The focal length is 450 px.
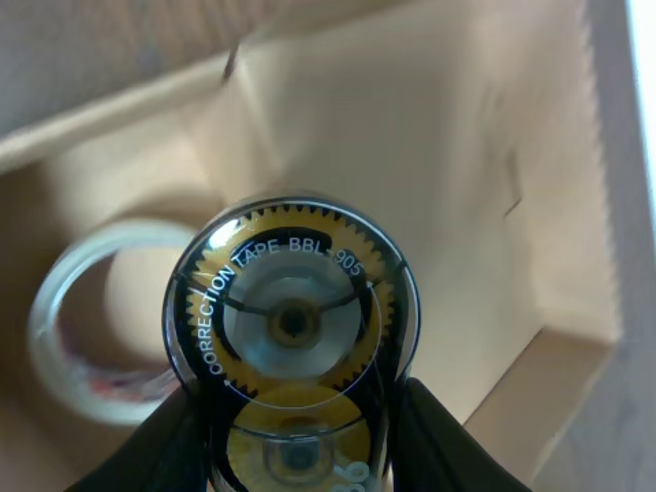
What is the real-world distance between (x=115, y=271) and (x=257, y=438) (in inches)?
6.56

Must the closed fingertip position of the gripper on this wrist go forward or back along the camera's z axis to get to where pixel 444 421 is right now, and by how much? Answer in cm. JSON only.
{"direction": "back", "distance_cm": 2.0}

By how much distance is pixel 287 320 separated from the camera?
8.2cm

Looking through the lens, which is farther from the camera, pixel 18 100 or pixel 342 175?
pixel 18 100

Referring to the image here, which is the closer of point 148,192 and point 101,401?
point 101,401

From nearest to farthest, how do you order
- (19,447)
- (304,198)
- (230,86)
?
(304,198), (230,86), (19,447)

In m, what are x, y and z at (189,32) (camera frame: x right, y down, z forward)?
(-0.067, -0.103, 0.209)

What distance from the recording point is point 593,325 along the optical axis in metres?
0.239

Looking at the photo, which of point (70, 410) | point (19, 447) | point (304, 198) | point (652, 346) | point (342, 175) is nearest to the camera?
point (304, 198)

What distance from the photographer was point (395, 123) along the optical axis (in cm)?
17.3

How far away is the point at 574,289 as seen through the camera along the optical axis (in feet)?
0.783

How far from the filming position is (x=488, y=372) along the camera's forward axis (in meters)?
0.229

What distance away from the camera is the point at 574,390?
0.220 metres

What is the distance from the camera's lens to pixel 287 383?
0.081m

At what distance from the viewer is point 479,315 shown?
221 mm

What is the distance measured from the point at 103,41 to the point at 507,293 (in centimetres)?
23.1

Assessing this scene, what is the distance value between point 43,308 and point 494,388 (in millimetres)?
214

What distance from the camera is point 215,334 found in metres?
0.080

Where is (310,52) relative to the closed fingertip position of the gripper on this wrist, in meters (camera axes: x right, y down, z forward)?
(0.002, -0.096, 0.047)

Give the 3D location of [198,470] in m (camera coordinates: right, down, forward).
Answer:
(-0.025, 0.043, 0.082)

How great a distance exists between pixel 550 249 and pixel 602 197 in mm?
37

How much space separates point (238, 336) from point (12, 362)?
185 millimetres

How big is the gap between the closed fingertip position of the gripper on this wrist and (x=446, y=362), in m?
0.131

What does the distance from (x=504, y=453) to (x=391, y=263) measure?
0.508ft

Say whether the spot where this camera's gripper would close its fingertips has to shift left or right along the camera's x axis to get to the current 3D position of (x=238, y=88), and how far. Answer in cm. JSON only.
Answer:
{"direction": "left", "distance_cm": 1.9}

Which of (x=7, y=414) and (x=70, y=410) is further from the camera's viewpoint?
(x=70, y=410)

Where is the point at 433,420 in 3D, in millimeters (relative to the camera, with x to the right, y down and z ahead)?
(18, 29, 76)
